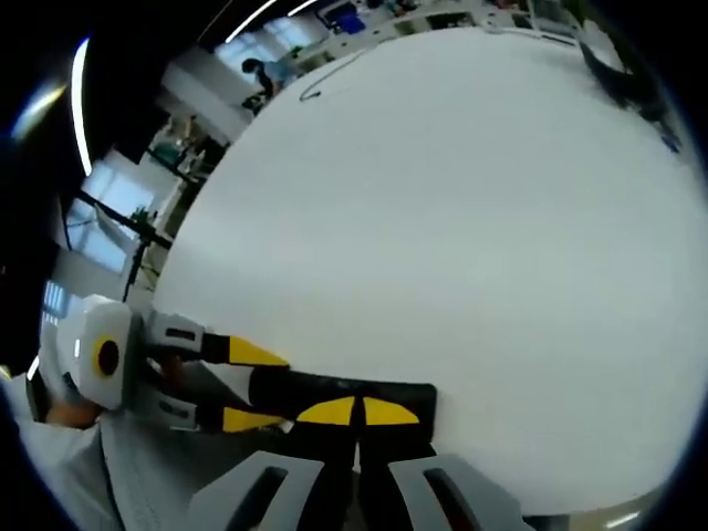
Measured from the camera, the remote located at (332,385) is 14.2 centimetres away.
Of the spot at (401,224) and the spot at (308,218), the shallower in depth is the spot at (401,224).
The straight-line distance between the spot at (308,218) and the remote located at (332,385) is 17.3 centimetres.
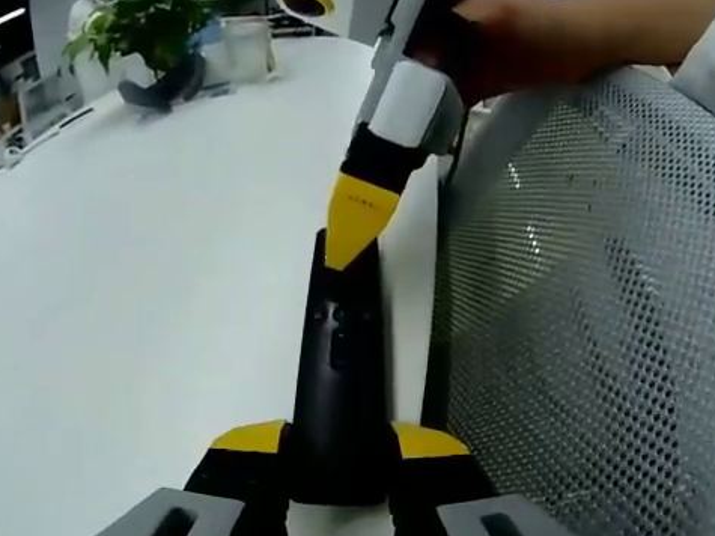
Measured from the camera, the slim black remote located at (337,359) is 12.1 centimetres away.
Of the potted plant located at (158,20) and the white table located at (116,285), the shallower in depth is the white table.
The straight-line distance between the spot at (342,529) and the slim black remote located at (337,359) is 7.3 centimetres.
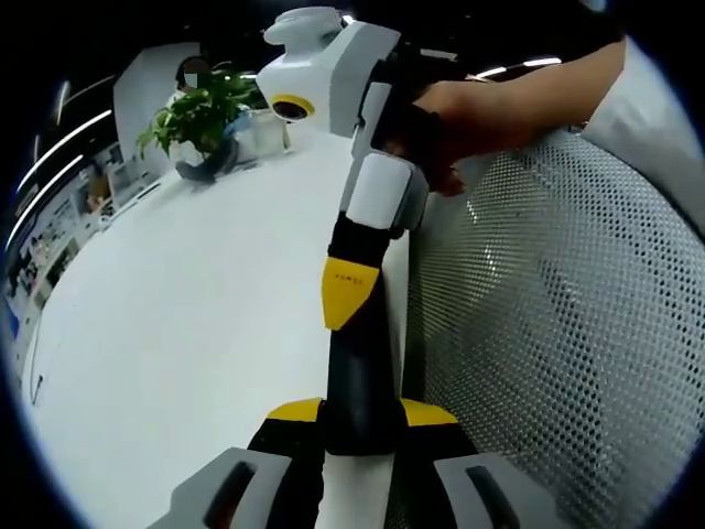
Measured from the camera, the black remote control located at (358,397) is 10.3 centimetres away.
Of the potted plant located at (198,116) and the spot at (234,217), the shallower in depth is the spot at (234,217).
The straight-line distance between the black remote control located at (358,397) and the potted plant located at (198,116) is 68.0 centimetres.
